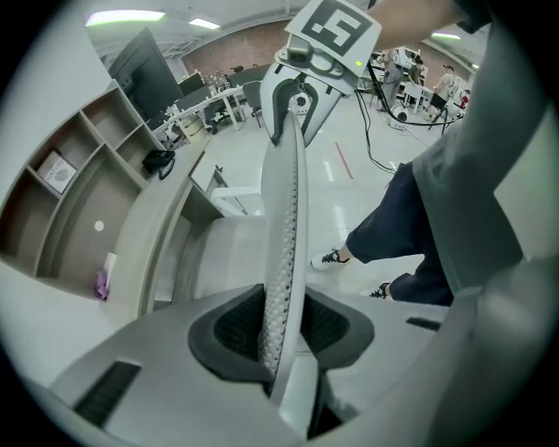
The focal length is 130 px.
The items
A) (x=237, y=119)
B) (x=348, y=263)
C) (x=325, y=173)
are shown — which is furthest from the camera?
(x=237, y=119)

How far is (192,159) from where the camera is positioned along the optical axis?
1.781 feet

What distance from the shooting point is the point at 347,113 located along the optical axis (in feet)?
6.128

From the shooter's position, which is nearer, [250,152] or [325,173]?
[325,173]

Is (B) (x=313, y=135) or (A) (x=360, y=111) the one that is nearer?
(B) (x=313, y=135)

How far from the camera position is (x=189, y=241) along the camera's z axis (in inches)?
31.92

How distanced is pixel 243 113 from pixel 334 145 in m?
2.192

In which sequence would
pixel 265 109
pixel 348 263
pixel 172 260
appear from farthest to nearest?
1. pixel 348 263
2. pixel 172 260
3. pixel 265 109

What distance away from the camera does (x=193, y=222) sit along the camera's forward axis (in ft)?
2.906

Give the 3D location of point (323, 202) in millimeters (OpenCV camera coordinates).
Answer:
(412, -164, 1106)

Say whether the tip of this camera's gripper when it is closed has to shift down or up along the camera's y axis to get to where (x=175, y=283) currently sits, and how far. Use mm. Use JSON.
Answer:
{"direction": "down", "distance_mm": 345}

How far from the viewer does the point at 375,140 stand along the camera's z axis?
1.398 meters

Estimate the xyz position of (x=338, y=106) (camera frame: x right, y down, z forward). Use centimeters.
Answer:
(129.2, -240.4, 207.2)

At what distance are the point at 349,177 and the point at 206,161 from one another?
1.244 meters

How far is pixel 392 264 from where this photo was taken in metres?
0.754

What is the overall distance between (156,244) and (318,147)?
1772 millimetres

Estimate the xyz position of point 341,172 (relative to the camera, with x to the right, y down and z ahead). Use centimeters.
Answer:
(67.1, -50.8, 122.2)

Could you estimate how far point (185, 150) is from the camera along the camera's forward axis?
24.65 inches

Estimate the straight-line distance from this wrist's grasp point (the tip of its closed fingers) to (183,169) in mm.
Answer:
663

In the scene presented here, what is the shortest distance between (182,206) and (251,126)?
2.441 m

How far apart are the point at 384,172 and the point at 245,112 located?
10.982 ft

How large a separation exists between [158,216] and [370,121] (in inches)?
117.20

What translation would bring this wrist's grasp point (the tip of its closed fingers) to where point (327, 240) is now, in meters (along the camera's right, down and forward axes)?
(0.376, 0.090, 0.845)

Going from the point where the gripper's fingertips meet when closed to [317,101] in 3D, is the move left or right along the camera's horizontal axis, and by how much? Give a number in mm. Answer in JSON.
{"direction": "right", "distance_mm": 43}

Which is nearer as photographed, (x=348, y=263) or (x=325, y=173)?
(x=348, y=263)

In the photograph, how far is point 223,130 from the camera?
2.412 m

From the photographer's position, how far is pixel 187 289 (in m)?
0.660
